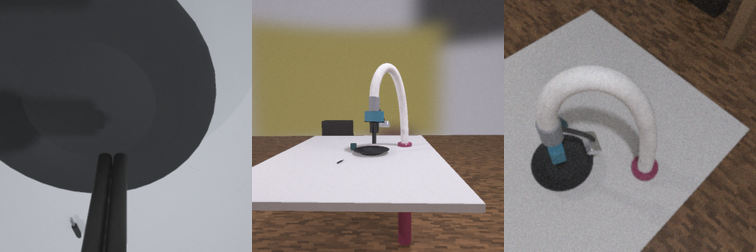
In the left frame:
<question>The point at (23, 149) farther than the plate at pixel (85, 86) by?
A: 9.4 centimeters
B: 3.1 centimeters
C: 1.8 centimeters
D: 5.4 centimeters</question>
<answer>B</answer>
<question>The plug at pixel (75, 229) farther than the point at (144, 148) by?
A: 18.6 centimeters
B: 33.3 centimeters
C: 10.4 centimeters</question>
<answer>C</answer>
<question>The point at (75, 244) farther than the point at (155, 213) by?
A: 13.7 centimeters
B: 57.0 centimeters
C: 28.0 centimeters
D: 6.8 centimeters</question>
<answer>D</answer>
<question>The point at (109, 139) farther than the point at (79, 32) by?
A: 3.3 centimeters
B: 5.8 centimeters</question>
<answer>B</answer>
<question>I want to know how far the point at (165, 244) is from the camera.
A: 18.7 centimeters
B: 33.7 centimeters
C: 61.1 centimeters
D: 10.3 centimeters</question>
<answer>B</answer>
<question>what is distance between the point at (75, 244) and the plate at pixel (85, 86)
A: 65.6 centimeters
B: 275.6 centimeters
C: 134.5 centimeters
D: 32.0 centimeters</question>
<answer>D</answer>
